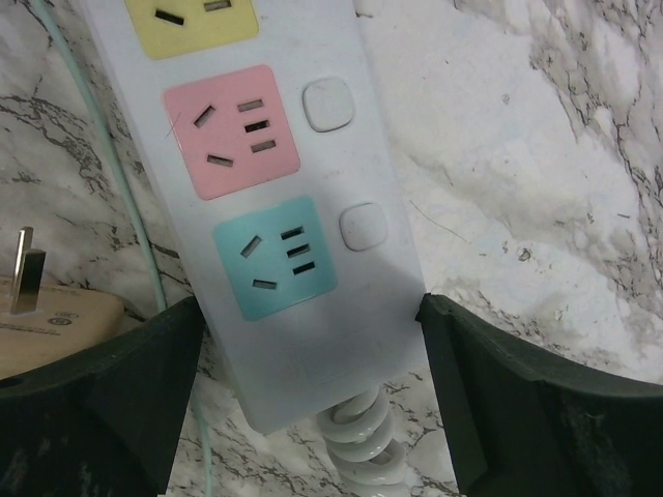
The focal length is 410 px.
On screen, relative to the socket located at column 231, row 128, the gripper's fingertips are lower.
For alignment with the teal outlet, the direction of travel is left.
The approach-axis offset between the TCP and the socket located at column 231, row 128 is 24 mm.
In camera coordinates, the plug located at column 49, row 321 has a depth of 110 mm.
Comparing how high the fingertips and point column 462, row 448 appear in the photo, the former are higher.
